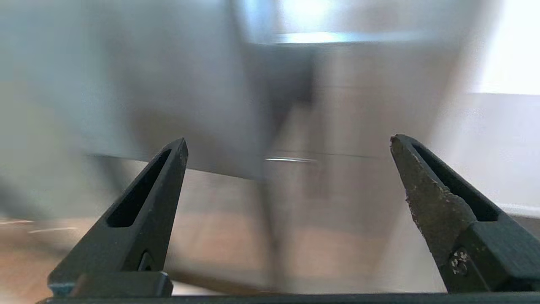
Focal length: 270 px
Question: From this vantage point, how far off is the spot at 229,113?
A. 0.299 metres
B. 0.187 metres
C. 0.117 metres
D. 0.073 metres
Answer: A. 0.299 metres

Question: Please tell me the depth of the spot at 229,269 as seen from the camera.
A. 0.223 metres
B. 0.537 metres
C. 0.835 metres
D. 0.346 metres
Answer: C. 0.835 metres

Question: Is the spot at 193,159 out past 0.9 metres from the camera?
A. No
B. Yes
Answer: A. No

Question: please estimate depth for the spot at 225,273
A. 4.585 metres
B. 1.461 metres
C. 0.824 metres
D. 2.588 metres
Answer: C. 0.824 metres

